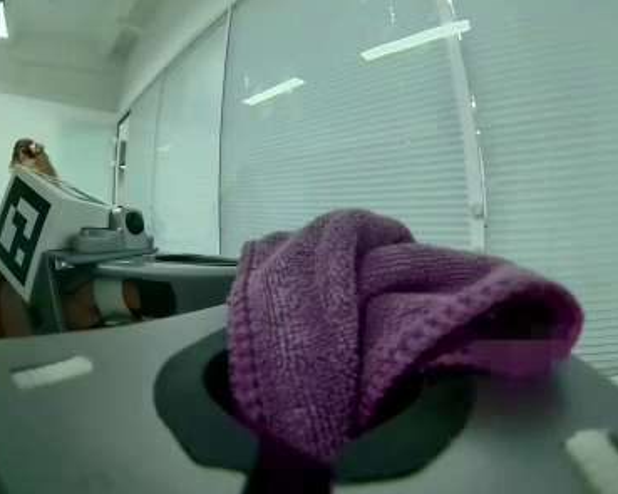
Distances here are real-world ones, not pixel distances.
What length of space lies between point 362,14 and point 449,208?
72.3cm

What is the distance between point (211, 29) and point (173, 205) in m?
1.25

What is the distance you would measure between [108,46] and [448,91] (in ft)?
14.64

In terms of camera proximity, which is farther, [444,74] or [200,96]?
[200,96]

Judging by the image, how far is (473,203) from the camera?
0.56 metres

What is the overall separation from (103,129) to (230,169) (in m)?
3.42

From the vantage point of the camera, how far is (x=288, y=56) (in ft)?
2.78

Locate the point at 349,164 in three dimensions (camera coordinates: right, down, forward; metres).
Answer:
(0.129, -0.259, 0.774)

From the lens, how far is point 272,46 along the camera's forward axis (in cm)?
89.7

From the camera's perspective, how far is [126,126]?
2.96 metres

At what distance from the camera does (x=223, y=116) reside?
3.865ft

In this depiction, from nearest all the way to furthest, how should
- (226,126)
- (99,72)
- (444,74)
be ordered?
(444,74)
(226,126)
(99,72)

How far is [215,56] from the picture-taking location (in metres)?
1.20

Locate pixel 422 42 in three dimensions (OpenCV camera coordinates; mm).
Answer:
(337, -572, 530)

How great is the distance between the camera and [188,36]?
1387 mm

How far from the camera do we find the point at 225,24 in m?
1.10

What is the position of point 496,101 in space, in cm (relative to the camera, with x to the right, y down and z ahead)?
(47.8, -33.4, 46.6)

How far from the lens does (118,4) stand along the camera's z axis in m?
1.63

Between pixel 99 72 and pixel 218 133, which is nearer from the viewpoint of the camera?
pixel 218 133

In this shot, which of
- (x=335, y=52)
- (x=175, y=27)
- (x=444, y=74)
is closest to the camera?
(x=444, y=74)

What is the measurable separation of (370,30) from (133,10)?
10.936 feet

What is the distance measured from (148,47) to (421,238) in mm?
3379
